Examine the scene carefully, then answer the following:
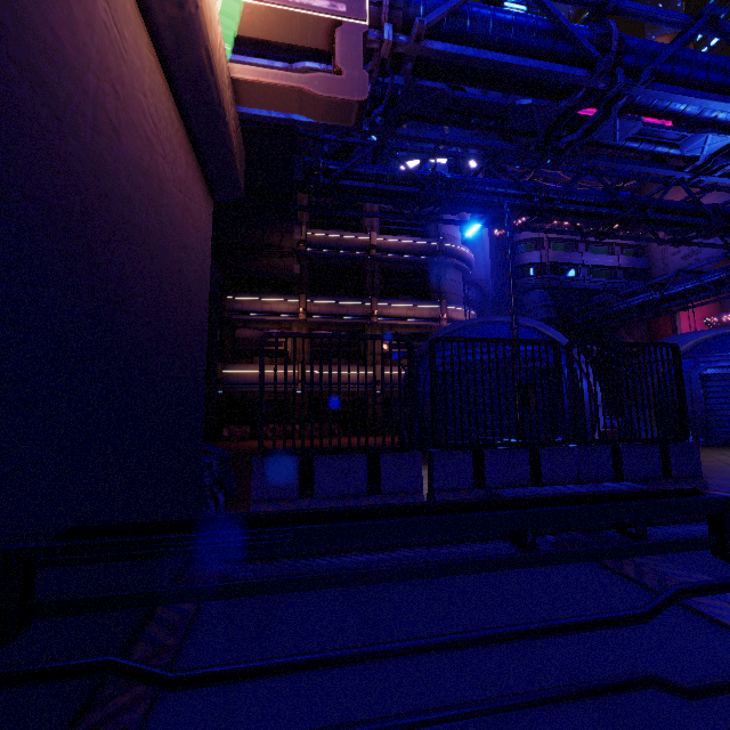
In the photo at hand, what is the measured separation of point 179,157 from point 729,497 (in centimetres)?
489

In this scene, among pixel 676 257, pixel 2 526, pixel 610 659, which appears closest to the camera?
pixel 2 526

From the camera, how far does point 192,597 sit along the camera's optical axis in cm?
111

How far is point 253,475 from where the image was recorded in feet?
16.7

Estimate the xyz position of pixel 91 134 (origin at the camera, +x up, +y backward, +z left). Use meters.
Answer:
(1.37, -2.16, 1.62)

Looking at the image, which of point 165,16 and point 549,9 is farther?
point 549,9

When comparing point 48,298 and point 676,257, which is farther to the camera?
point 676,257

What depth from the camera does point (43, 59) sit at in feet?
5.73

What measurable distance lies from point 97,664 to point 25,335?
139cm

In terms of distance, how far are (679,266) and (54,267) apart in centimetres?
5528

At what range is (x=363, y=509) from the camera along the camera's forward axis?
1229 mm

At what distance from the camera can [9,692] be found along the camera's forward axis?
5.18 ft

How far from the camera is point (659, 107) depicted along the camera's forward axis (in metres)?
8.91

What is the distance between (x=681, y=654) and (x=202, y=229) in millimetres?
6169

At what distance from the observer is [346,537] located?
117 centimetres

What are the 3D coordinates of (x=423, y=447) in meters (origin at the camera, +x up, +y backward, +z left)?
(-3.03, -13.36, -2.15)

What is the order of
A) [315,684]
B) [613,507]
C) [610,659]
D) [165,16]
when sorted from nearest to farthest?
1. [613,507]
2. [315,684]
3. [610,659]
4. [165,16]

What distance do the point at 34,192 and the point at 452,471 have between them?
5470 mm

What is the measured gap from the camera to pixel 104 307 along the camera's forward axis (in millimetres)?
2324

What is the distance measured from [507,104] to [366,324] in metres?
17.7

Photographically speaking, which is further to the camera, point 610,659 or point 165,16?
point 165,16

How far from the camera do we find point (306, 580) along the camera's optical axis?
3.85 feet

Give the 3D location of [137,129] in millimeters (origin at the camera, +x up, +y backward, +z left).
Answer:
(1790, -2773, 1729)
